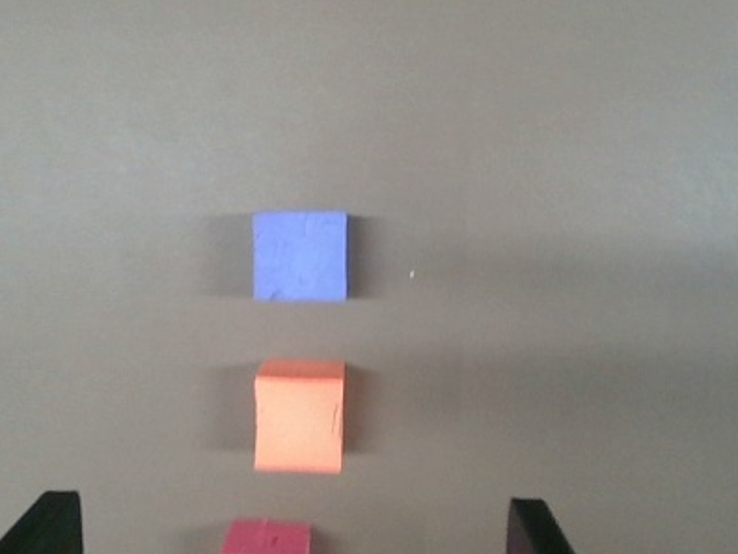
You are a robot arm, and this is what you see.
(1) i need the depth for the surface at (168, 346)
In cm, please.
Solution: 53.7
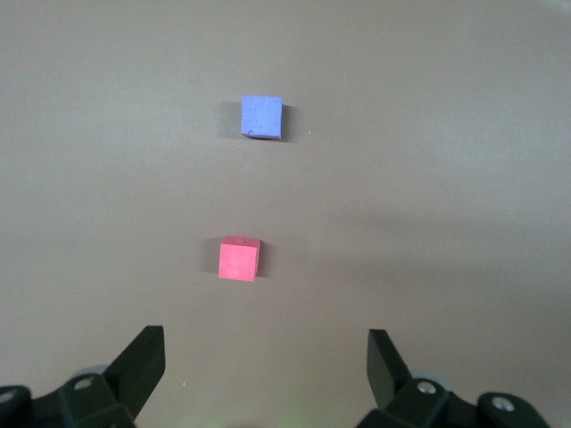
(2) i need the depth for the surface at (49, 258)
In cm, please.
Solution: 62.7
